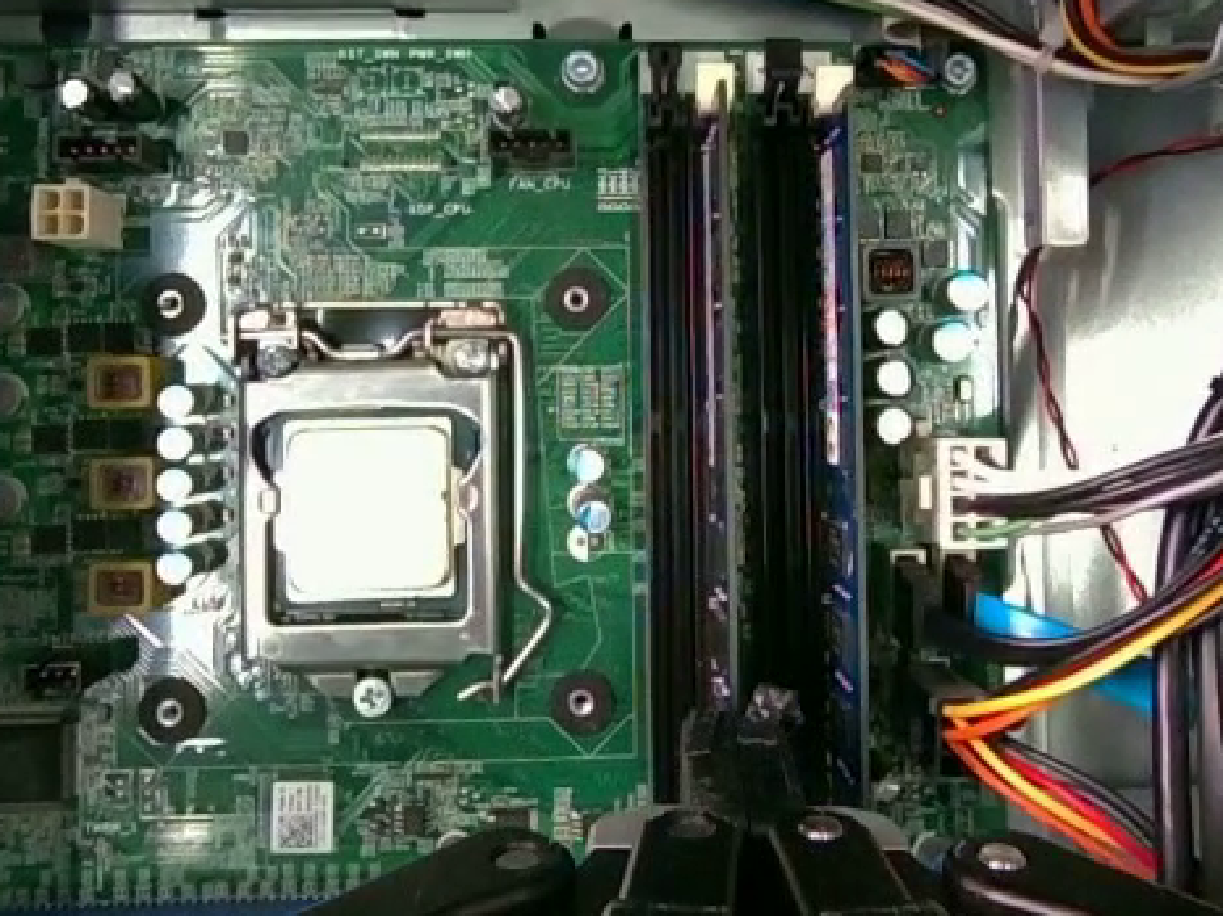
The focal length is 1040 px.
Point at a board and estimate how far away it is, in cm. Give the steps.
Pixel: (326, 174)
Edges: (233, 47), (242, 895)
Size in the image = sqrt((242 - 233)^2 + (895 - 47)^2) = 848 px
Real size: about 15.7 cm
Depth = focal length * real size / size in the image = 1040 * 15.7 / 848 = 19.3 cm
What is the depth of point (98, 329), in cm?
19.1
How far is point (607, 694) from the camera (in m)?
0.192
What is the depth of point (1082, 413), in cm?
21.5
